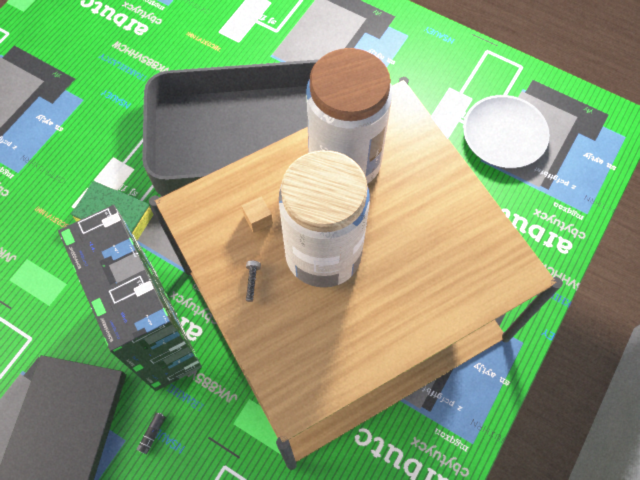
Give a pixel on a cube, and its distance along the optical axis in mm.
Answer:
(257, 214), 712 mm

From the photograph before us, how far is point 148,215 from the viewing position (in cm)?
96.2

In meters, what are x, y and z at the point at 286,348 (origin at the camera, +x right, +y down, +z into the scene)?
(-0.034, 0.109, 0.679)

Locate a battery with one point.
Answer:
[151,433]

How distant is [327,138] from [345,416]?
379mm

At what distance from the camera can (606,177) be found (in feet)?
3.288

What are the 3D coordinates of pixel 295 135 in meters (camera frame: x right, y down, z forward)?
(-0.028, -0.121, 0.780)

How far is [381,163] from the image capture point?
0.757 metres

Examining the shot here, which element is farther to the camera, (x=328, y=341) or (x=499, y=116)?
(x=499, y=116)

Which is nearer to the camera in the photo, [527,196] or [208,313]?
[208,313]

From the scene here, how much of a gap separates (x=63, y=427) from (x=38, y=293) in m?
0.197

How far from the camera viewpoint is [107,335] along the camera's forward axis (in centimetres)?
69.3

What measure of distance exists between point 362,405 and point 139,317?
0.319 meters

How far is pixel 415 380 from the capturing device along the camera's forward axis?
0.875 meters

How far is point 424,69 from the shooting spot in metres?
1.082

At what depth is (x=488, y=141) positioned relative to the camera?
1.023 meters

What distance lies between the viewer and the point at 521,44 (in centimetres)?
200.2

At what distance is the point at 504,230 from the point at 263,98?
0.483 metres

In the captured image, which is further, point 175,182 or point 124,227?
point 175,182
